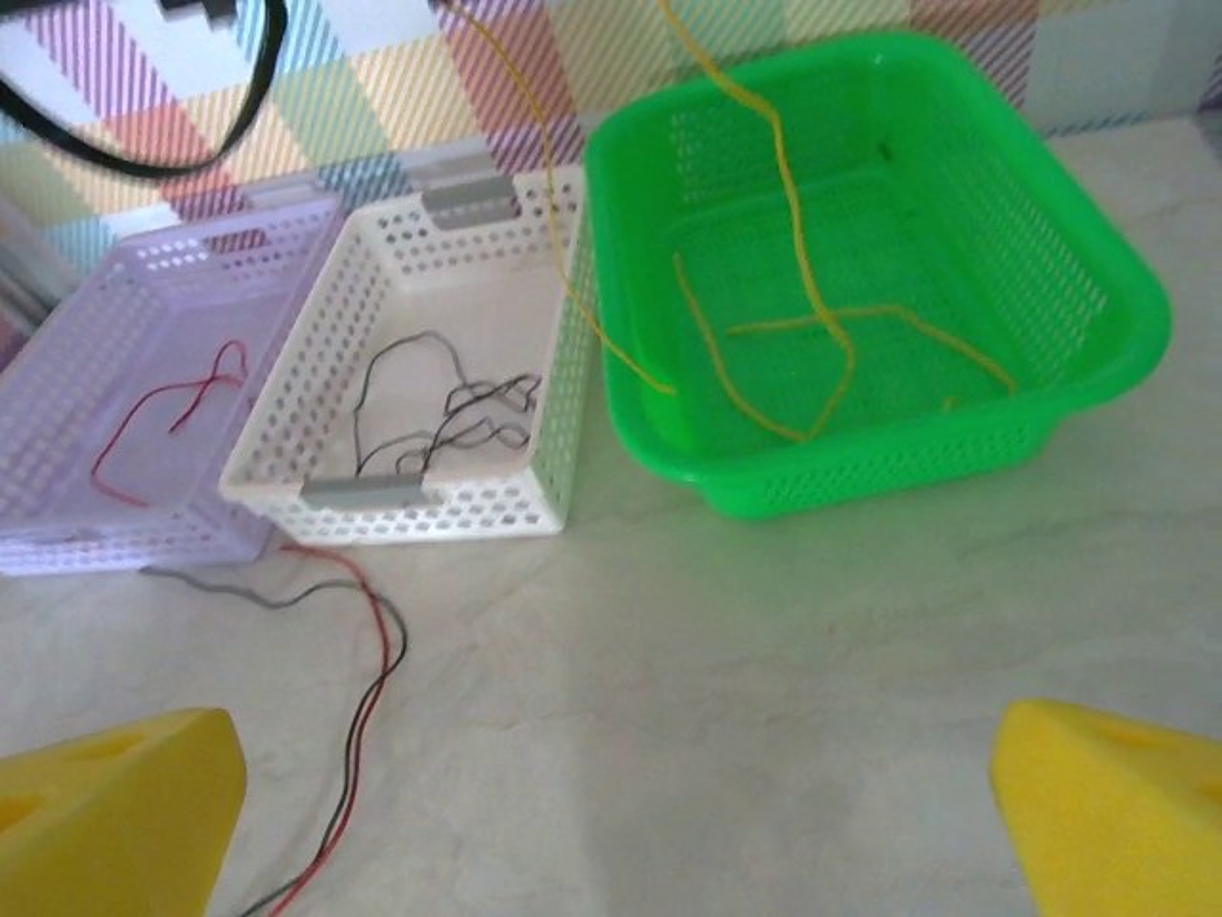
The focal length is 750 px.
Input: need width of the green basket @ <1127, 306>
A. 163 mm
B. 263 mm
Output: B.
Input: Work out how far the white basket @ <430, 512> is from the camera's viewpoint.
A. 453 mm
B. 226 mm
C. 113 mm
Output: A.
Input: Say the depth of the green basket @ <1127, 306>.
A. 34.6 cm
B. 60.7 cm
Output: A.
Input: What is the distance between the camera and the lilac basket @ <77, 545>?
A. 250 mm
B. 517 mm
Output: B.
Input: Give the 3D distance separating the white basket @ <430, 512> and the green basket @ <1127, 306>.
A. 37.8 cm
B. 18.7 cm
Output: A.
